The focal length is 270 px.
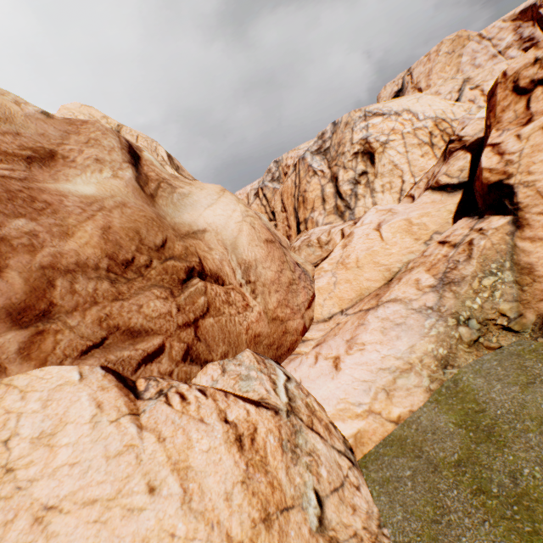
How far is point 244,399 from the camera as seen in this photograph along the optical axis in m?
6.52

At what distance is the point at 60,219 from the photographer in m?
6.16

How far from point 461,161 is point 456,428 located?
11.9 meters

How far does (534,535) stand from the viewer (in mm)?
4254

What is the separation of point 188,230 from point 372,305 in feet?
24.2

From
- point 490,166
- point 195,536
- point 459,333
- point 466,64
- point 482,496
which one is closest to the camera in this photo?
point 195,536

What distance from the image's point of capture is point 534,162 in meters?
8.15

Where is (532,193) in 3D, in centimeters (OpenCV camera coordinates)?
(780, -232, 812)

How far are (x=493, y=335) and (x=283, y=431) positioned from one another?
7.22 metres

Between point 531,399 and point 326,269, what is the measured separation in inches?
347

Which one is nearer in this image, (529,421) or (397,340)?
(529,421)

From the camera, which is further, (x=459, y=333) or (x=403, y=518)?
(x=459, y=333)

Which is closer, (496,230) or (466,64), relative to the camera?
(496,230)

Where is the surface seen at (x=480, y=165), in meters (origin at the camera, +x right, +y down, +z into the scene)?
(7.64, -3.86, 9.92)

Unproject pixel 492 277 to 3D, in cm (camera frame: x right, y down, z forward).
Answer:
(694, 17, 853)

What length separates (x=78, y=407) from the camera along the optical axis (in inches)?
193

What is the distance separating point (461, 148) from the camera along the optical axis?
13695mm

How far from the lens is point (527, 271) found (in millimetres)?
8141

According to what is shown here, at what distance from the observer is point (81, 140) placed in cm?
785

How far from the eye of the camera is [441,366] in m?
8.28

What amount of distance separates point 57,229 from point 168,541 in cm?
617

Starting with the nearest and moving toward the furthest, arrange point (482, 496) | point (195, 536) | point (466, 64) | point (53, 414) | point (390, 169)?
1. point (195, 536)
2. point (53, 414)
3. point (482, 496)
4. point (390, 169)
5. point (466, 64)

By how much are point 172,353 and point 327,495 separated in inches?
183
